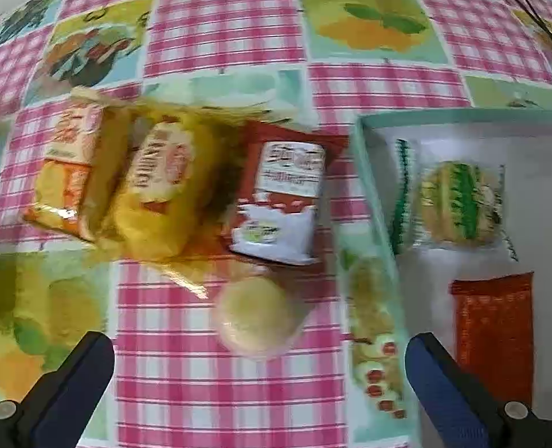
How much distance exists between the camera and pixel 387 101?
227mm

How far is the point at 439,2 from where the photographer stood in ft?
0.87

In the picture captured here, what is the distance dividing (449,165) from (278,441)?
175 mm

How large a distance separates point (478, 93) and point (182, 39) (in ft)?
0.78

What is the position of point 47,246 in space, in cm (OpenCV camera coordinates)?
(-14.8, 1.3, 19.4)

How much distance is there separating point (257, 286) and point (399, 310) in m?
0.07

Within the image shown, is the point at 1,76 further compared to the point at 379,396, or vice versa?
the point at 1,76

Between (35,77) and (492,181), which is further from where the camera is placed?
(35,77)

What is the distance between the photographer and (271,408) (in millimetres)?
161

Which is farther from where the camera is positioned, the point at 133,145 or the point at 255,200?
the point at 133,145

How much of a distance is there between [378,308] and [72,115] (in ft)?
0.69

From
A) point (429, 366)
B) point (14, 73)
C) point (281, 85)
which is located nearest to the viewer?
point (429, 366)

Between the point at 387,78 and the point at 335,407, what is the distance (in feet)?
0.71

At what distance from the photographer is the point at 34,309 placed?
7.07 inches

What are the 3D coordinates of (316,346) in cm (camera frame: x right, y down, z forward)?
(2.1, 6.3, 17.3)

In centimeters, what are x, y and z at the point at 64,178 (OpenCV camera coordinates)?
(-12.1, -2.7, 17.5)

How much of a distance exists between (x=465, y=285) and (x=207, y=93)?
0.663 feet

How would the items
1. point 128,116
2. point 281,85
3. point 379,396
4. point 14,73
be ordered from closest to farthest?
point 379,396, point 128,116, point 281,85, point 14,73

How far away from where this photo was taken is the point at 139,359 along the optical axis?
0.559 ft

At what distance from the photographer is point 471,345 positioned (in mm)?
155

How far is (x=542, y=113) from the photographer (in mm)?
193

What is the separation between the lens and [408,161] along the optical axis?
7.51 inches

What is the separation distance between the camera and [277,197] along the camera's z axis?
0.17 m
